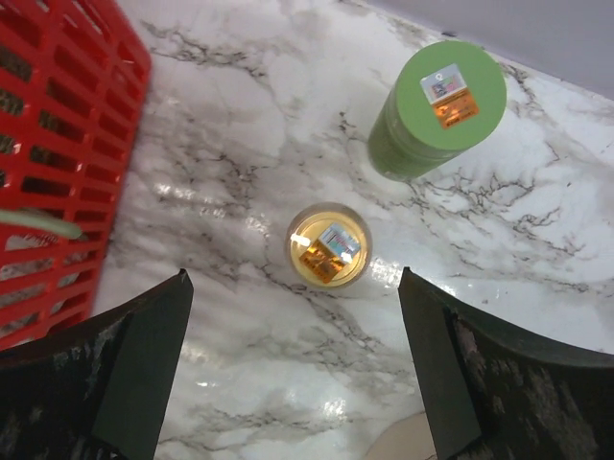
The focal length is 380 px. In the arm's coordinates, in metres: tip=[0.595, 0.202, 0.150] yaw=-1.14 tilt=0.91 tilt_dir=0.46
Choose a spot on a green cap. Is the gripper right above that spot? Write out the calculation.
Green cap: at (436, 107)
Spot straight below the gripper: (300, 275)
Error right in the image: about 0.063 m
Error up in the image: about 0.075 m
Image right, in the arm's axes = (cos(yaw), sin(yaw)) = (cos(-1.14), sin(-1.14)) = (0.418, -0.909)
Image up, in the arm's axes = (-sin(yaw), cos(yaw)) = (0.909, 0.418)
Move = error right * image right + error up * image up = 0.063 * (0.418, -0.909) + 0.075 * (0.909, 0.418) = (0.095, -0.026) m
Goal = tip + move = (0.595, 0.202) + (0.095, -0.026) = (0.690, 0.176) m
Distance to move = sqrt(0.095^2 + (-0.026)^2) = 0.098 m
Lined up (within 0.02 m)? 0.098 >= 0.02, so no
